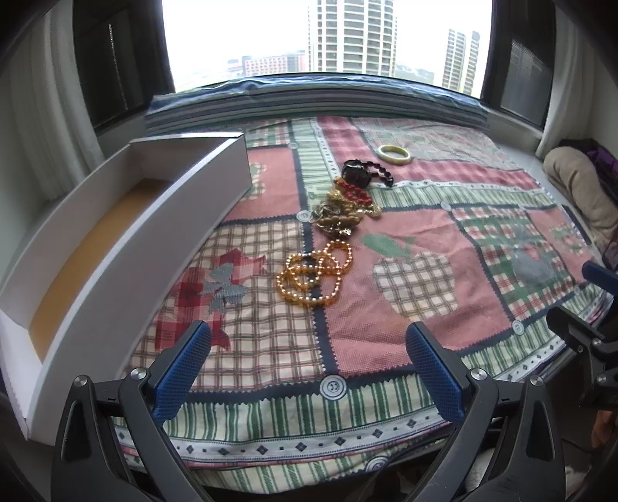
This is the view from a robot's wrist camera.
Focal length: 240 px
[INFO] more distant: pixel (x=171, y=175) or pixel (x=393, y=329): pixel (x=171, y=175)
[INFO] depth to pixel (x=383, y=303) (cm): 25.0
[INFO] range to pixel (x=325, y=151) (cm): 48.0
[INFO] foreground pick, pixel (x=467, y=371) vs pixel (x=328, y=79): pixel (x=467, y=371)
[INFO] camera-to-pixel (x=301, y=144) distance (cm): 50.1
